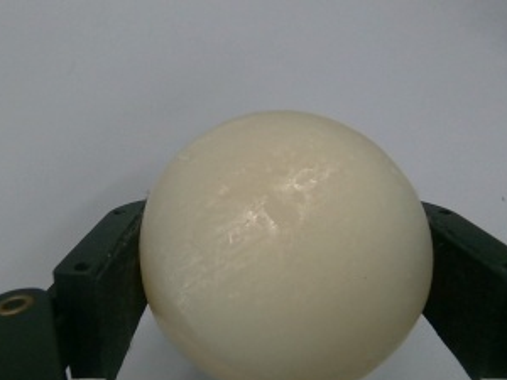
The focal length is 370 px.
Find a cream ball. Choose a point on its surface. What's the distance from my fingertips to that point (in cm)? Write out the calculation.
Where the fingertips would meet: at (269, 227), depth ≈ 11.4 cm
Cream ball: at (286, 245), depth ≈ 7.0 cm
Ahead = object depth − fingertip depth = 7.0 − 11.4 = -4.4 cm
Right of the fingertips ≈ 0.0 cm
Down from the fingertips ≈ 0.1 cm
Total distance = √(ahead² + right² + down²) = √((-4.4)² + 0.0² + 0.1²) = 4.4 cm
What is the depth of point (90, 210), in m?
0.16
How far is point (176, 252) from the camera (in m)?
0.07
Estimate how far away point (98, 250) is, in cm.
7.3
